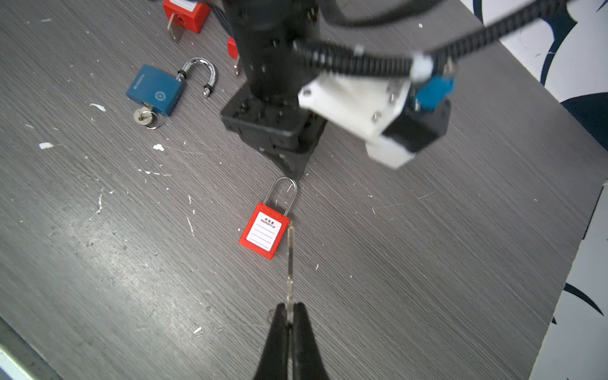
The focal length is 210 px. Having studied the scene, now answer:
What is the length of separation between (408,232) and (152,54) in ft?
1.239

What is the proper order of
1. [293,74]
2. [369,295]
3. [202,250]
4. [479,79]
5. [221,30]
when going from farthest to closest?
[479,79], [221,30], [369,295], [202,250], [293,74]

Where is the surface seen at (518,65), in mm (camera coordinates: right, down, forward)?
(399, -207, 374)

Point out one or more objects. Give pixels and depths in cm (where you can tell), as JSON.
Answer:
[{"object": "counter", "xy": [427, 246], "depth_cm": 27.9}, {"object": "key", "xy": [290, 263]}]

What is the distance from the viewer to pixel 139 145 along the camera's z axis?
0.771 feet

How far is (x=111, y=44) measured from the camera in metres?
0.249

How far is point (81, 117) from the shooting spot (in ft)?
0.755

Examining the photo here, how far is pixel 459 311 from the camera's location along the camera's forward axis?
27.1 centimetres

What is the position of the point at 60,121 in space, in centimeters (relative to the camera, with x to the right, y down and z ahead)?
(-24.2, -6.9, 22.5)

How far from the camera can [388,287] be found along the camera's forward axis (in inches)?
10.19

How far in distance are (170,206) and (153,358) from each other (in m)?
0.138

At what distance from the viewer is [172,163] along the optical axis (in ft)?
0.781

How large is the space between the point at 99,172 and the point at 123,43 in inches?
5.83

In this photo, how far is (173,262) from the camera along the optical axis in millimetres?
222

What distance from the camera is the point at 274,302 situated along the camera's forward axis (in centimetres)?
23.2

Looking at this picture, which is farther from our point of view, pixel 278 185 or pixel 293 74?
pixel 278 185

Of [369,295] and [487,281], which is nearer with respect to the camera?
[369,295]

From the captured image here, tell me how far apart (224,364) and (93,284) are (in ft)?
0.483
